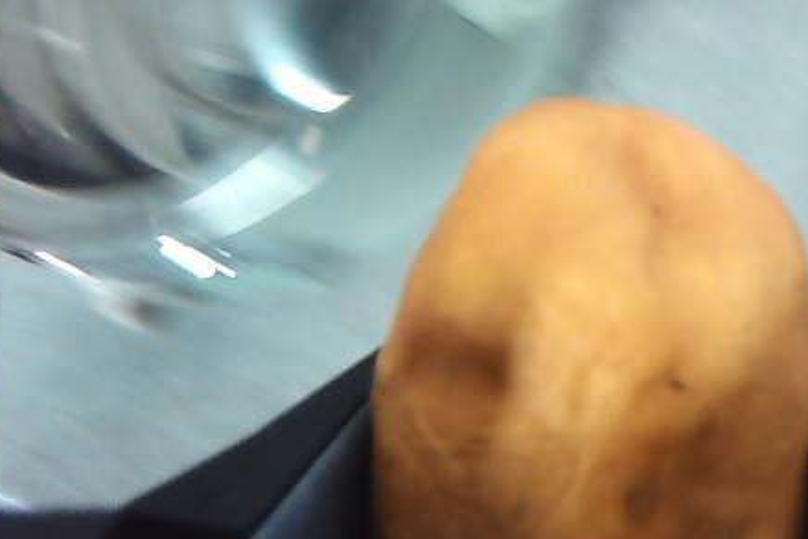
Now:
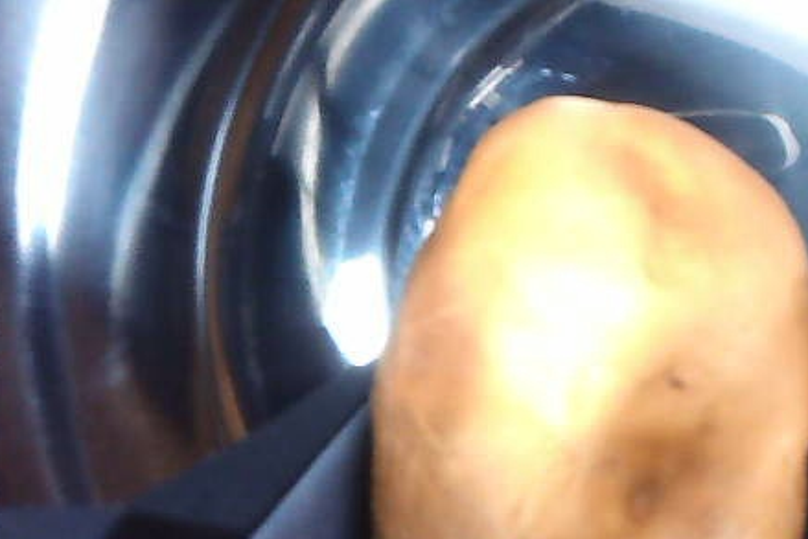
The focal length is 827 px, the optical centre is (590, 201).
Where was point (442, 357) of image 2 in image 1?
moved
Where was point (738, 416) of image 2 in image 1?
moved
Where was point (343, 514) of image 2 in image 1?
on the gripper
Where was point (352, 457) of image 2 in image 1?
on the gripper
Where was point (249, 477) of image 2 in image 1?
on the gripper
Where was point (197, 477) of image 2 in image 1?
on the gripper
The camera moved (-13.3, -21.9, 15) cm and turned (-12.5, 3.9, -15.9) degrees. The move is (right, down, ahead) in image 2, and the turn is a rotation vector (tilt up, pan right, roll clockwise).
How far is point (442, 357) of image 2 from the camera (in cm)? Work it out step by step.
In image 1: it moved, so can't triangulate
Estimated depth ≈ 8.4 cm
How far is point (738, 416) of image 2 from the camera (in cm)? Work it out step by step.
In image 1: it moved, so can't triangulate
Estimated depth ≈ 8.7 cm
